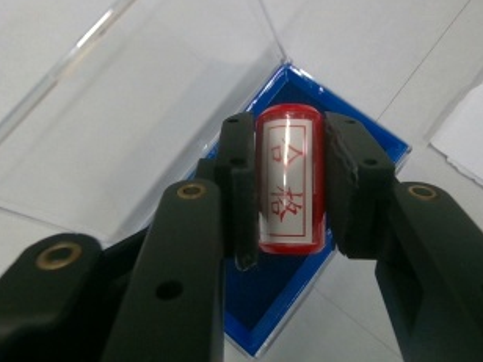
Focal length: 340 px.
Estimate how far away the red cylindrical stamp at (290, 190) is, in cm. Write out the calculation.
Actual size ~ 4.7 cm
Endpoints: (290, 104), (290, 253)
Apparent size = 253 - 104 = 149 px
Depth = focal length * actual size / apparent size = 340 * 4.7 / 149 = 10.7 cm
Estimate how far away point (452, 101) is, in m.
0.197
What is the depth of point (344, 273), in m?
0.182
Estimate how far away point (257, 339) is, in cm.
16.3
